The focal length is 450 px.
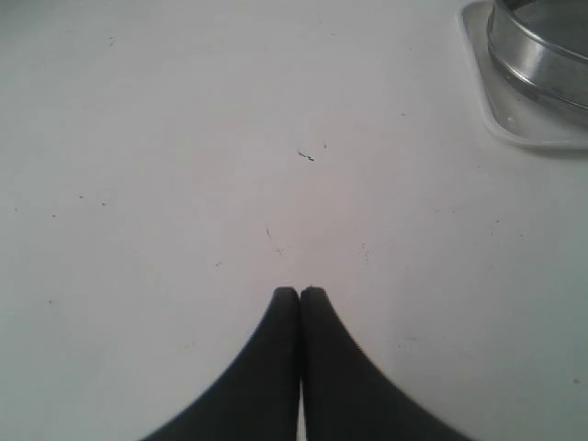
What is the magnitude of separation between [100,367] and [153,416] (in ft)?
0.13

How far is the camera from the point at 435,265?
0.805ft

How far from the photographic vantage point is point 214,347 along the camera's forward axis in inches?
8.75

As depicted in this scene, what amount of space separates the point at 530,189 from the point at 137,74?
1.056 ft

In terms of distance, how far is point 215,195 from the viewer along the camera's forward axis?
0.29 m

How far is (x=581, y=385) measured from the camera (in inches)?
7.80

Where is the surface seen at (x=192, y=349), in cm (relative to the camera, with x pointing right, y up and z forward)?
(-4.9, -7.3, 22.2)

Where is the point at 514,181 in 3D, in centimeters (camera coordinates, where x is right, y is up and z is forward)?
(13.8, 1.2, 28.3)

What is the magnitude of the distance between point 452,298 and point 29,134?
32.4 centimetres

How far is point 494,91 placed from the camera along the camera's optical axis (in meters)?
0.34

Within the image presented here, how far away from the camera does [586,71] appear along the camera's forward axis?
281 mm

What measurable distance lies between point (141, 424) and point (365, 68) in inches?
11.80

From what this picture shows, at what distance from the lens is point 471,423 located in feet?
0.63

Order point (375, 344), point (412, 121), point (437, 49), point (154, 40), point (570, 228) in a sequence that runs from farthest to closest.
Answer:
point (154, 40), point (437, 49), point (412, 121), point (570, 228), point (375, 344)

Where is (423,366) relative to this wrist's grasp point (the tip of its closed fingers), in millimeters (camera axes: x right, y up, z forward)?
(58, -44, 89)

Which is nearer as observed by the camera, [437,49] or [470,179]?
[470,179]

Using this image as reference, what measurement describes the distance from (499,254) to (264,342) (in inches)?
7.82

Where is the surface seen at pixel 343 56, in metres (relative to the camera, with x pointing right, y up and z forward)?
(0.044, 0.124, 0.390)

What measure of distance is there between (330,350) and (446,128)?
0.27 metres

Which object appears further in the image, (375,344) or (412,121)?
(412,121)

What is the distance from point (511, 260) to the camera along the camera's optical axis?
244 mm

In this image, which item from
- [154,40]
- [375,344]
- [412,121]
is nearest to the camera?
[375,344]

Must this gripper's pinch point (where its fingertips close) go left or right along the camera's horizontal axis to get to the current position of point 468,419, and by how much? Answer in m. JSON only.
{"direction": "right", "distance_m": 0.072}

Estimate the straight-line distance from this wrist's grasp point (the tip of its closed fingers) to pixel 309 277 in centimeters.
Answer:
12.7

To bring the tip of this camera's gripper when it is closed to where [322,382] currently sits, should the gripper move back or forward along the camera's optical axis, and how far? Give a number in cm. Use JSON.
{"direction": "back", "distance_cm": 4.5}

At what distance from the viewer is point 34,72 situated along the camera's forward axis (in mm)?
413

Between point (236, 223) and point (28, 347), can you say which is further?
point (236, 223)
